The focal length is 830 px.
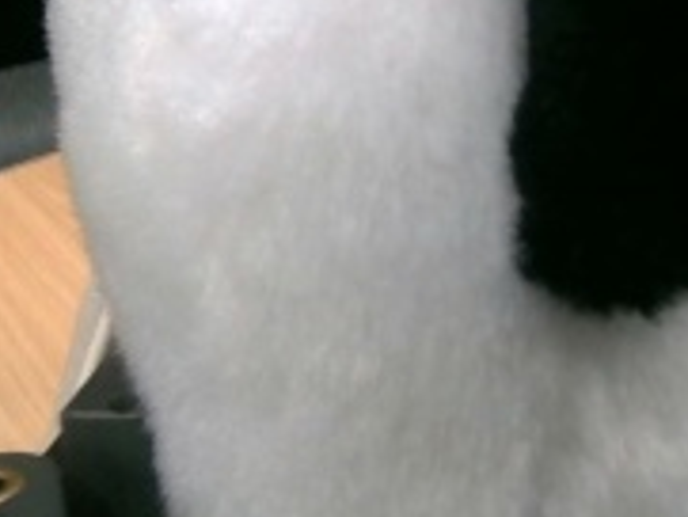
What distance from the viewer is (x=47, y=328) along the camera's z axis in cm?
40.1

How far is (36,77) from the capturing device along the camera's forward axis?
1526 millimetres

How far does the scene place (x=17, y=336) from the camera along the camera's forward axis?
396mm

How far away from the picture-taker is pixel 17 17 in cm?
141.3

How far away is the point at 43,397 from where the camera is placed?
0.374m

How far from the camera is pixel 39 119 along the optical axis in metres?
1.446

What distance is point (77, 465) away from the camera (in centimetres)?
7.3

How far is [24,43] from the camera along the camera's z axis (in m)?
1.454
